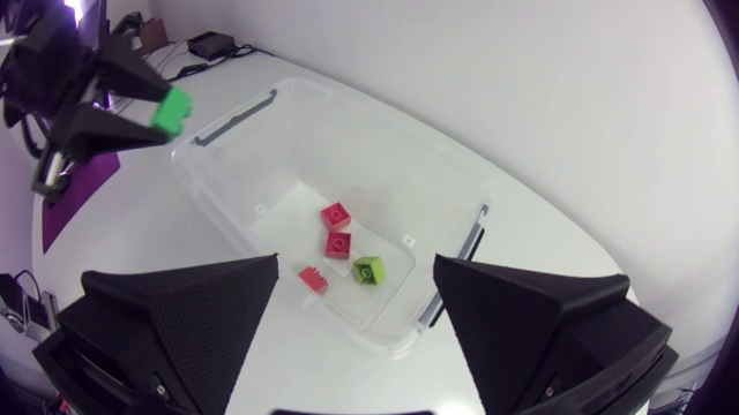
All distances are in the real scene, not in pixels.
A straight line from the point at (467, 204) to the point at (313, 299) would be 6.8 in long.
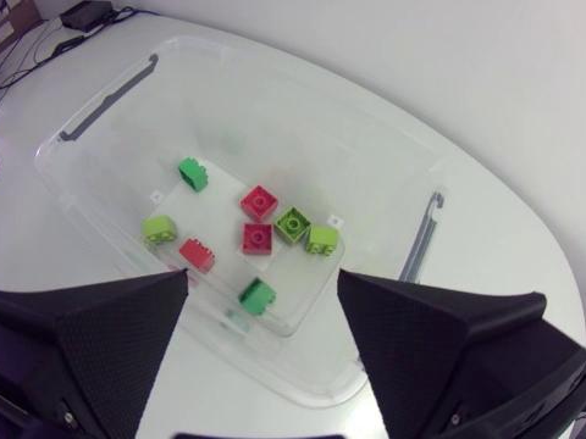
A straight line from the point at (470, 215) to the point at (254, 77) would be 14.6 in long.
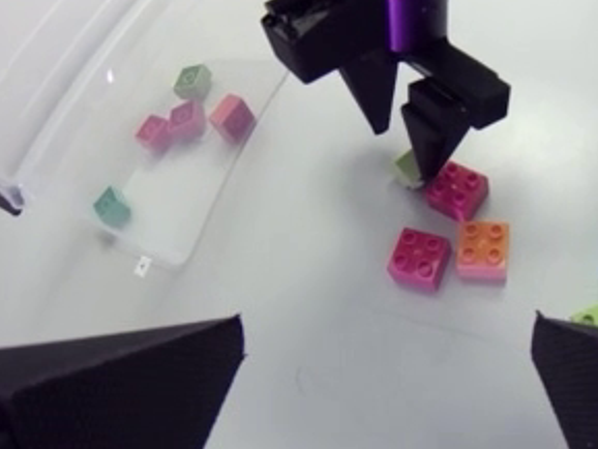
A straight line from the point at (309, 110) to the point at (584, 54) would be 9.8 in long.
